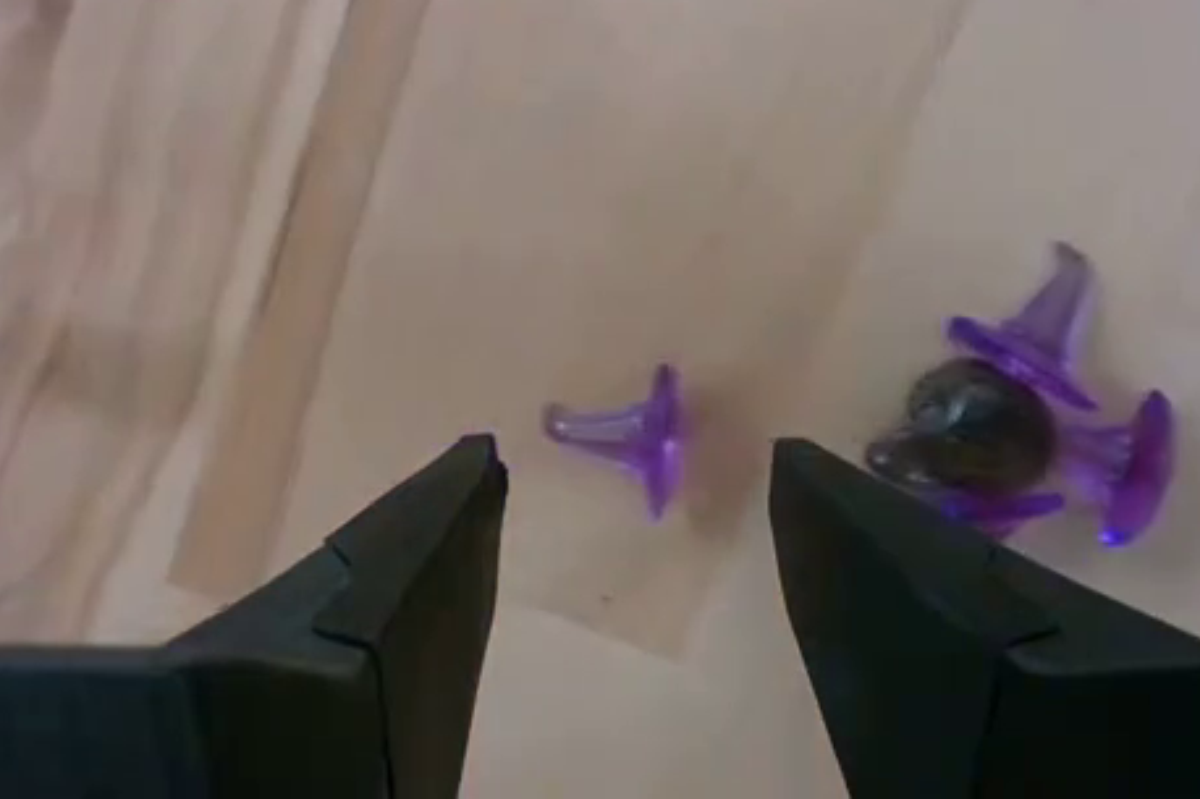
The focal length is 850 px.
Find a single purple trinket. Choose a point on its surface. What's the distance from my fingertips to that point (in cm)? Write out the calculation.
Where the fingertips would meet: pixel (647, 482), depth ~ 11.0 cm
Single purple trinket: pixel (617, 423), depth ~ 13.6 cm
Ahead = object depth - fingertip depth = 13.6 - 11.0 = 2.6 cm
Right of the fingertips ~ -0.2 cm
Down from the fingertips ~ -0.5 cm
Distance = sqrt(ahead**2 + right**2 + down**2) = sqrt(2.6**2 + (-0.2)**2 + (-0.5)**2) = 2.7 cm
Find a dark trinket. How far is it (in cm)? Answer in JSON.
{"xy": [978, 412], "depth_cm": 12.2}
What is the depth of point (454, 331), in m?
0.14
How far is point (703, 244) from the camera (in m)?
0.13
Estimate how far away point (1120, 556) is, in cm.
13.2
